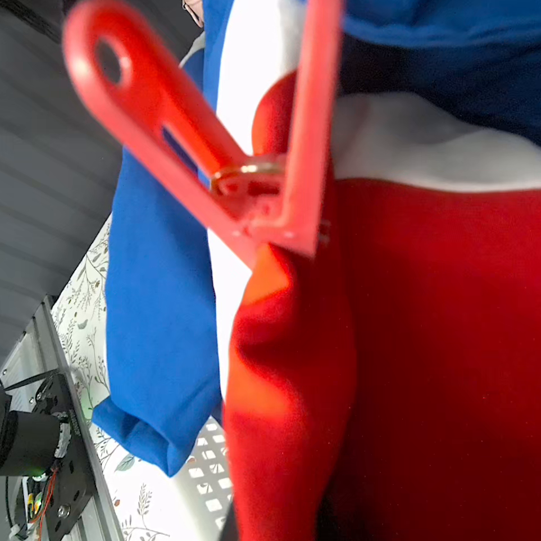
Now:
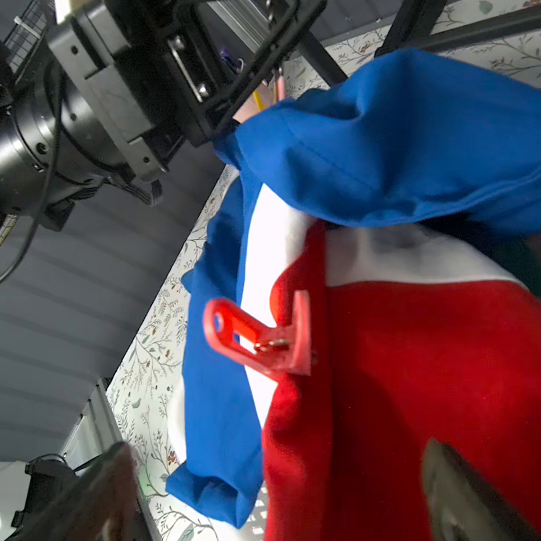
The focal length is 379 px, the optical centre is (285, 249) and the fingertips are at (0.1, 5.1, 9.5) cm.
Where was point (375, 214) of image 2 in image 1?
[406, 26]
